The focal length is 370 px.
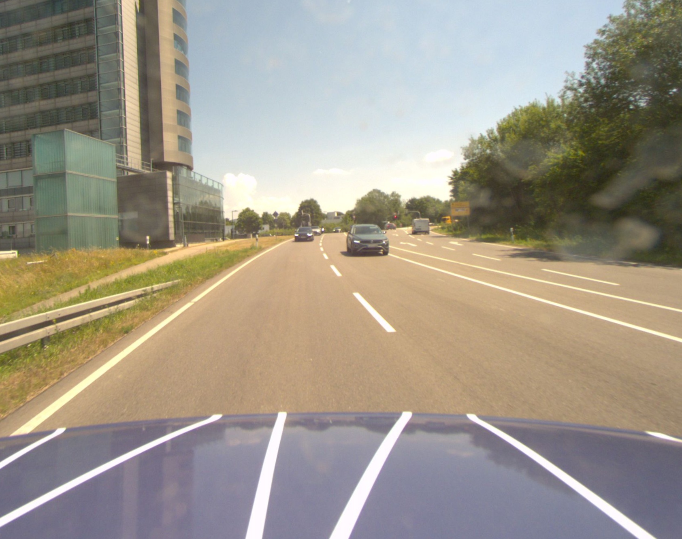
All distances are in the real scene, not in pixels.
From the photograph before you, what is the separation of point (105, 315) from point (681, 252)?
21.7 metres

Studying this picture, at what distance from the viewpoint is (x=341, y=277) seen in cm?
1216

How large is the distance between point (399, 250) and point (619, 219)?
1251 cm

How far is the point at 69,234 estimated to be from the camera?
1018 inches

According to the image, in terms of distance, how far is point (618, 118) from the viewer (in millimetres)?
20036

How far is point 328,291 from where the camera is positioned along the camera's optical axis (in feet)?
31.5

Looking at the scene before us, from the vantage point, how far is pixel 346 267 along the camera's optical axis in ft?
49.7

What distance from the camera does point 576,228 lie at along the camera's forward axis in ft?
93.6

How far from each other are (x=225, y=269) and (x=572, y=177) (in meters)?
25.9

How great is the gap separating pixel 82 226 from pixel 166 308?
26734 mm

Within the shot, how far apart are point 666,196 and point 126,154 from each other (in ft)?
156

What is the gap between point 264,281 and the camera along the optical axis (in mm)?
11278

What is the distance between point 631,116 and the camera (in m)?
20.9

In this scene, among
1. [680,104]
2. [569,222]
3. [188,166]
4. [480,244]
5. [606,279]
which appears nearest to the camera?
[606,279]

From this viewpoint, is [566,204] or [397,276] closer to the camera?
[397,276]

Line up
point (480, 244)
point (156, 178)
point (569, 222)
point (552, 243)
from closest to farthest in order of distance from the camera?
point (552, 243) → point (480, 244) → point (569, 222) → point (156, 178)

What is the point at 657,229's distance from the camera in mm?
21399

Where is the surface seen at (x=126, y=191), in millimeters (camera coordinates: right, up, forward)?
(-25072, 8904, 38558)

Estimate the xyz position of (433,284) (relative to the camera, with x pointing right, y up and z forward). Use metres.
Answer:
(2.39, -0.34, 10.75)

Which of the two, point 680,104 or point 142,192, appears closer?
point 680,104

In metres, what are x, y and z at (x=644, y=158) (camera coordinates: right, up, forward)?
(16.24, 6.25, 22.63)

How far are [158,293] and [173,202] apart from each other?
117ft

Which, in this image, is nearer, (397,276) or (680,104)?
(397,276)
